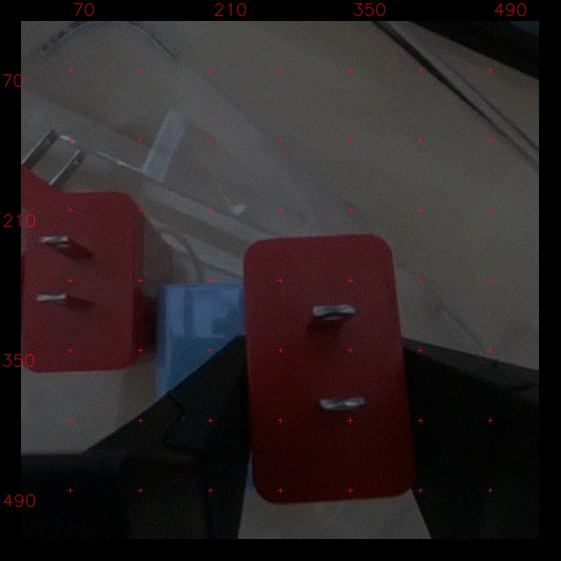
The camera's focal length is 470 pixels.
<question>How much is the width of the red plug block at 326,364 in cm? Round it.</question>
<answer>3 centimeters.</answer>
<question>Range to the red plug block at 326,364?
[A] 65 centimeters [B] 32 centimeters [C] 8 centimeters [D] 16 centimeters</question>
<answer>C</answer>
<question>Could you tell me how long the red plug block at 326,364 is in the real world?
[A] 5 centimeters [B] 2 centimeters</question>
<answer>A</answer>
